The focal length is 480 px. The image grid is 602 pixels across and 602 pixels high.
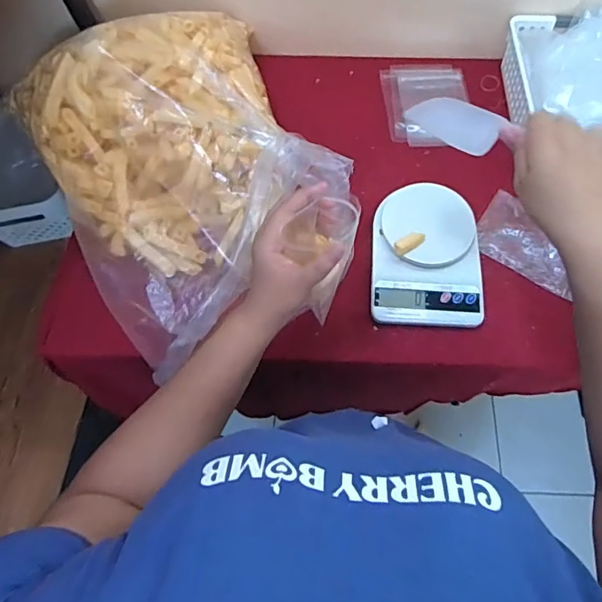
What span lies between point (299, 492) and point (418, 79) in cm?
64.9

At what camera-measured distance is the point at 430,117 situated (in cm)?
38.0

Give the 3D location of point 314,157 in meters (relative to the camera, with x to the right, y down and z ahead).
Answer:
(0.015, -0.157, 0.498)

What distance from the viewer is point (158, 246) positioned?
595 mm

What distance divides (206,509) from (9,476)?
610 millimetres

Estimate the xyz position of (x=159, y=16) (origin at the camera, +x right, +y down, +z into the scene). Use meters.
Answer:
(-0.176, -0.357, 0.566)

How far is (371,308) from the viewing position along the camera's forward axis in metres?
0.569

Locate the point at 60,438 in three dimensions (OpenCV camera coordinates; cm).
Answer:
(-34.2, 18.7, 76.7)

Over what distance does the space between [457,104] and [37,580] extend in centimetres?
39.7

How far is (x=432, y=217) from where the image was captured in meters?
0.580

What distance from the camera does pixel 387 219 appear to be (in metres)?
0.590

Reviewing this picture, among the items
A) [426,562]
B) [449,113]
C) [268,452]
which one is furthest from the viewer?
[449,113]

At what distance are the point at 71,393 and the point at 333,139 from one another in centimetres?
54.6

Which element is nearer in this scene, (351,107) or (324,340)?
(324,340)

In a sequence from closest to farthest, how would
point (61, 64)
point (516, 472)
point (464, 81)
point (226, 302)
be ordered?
point (226, 302)
point (61, 64)
point (464, 81)
point (516, 472)

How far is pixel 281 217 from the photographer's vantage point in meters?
0.408

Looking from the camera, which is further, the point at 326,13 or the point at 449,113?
the point at 326,13

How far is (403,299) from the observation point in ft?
1.857

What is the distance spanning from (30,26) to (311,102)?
515 mm

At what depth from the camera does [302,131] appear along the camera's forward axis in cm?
68.1

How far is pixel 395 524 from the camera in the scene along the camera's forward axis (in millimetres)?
268

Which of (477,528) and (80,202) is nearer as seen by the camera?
(477,528)

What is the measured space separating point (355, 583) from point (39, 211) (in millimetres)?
779
